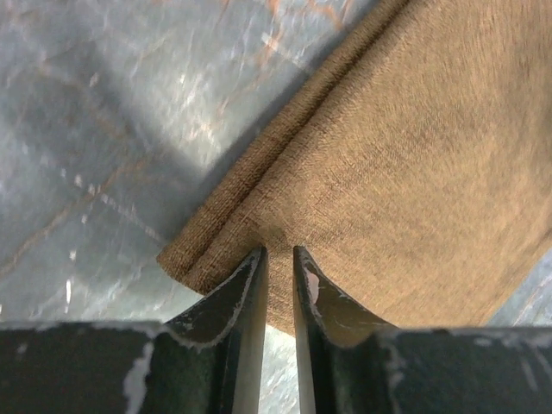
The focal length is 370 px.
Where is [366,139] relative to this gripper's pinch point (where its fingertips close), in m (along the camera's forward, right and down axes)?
(0.002, 0.036, -0.047)

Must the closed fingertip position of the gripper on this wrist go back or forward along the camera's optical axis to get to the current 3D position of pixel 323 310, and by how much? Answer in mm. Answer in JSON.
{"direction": "back", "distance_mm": 65}

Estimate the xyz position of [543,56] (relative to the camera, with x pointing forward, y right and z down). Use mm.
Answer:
(188, 138, -78)

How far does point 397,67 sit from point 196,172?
0.087m

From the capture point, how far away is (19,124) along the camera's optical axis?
97 mm

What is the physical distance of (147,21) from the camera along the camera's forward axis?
0.101 m

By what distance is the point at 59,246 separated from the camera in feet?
0.374

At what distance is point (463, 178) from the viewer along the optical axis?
19.7cm

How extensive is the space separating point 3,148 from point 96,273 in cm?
4.7

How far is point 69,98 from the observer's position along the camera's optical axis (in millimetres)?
100

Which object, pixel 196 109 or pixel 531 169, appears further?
pixel 531 169

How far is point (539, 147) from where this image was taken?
0.221m

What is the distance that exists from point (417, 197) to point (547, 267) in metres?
0.217

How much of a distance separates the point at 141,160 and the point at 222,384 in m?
0.082

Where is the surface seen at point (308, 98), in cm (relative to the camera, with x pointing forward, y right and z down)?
(13.3, 1.2, -3.9)

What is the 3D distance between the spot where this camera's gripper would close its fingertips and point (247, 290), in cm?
5.2

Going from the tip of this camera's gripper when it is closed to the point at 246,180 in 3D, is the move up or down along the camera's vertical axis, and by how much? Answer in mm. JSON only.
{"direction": "up", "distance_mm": 28}

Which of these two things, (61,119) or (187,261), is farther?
(187,261)

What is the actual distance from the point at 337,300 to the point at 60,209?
0.084m

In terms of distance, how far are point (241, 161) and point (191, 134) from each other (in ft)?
0.066

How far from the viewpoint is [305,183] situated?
144 millimetres

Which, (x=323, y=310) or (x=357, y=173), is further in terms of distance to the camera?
(x=357, y=173)

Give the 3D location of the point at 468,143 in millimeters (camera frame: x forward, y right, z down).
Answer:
(187, 98, -32)

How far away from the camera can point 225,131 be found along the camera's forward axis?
0.410ft

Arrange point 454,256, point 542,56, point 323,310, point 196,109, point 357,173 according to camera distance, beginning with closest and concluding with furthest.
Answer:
point 323,310, point 196,109, point 357,173, point 542,56, point 454,256

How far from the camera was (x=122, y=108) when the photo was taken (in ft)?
0.351

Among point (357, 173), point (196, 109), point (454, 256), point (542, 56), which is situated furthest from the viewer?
point (454, 256)
